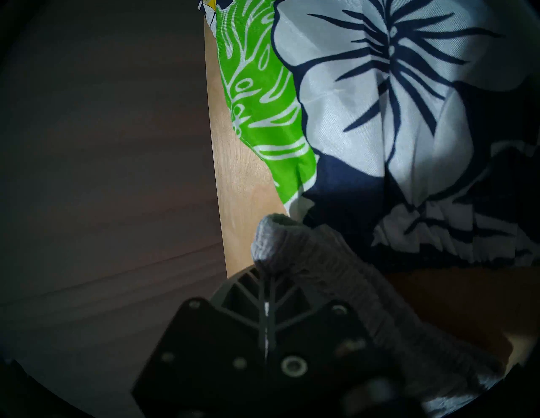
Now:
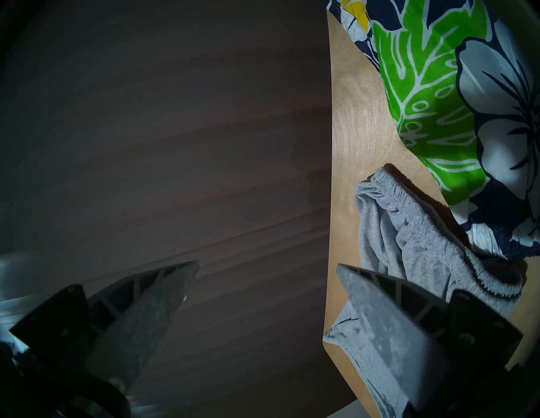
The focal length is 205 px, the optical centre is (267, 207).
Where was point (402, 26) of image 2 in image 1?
[232, 1]
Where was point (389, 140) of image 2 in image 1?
hidden
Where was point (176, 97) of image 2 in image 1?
[92, 108]
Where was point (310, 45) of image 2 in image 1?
hidden
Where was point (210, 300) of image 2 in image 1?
[131, 334]
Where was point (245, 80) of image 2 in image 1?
[167, 96]
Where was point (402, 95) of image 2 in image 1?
[228, 76]
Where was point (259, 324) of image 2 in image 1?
hidden
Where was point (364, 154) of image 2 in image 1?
[233, 160]
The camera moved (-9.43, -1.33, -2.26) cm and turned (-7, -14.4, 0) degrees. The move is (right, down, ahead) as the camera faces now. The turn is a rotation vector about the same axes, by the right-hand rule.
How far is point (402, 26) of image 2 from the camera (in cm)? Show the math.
Match in image 1: (232, 1)
Lens distortion: too large to triangulate
Depth by eye ≈ 11.5 cm
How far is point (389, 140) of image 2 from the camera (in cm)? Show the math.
Match in image 1: hidden, so can't triangulate
Depth by eye ≈ 19.2 cm
